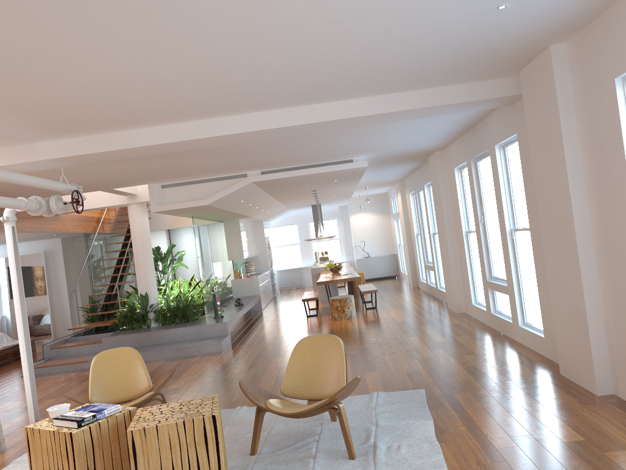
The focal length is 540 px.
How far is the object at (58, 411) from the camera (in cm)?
374.1
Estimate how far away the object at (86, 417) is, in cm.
365.0
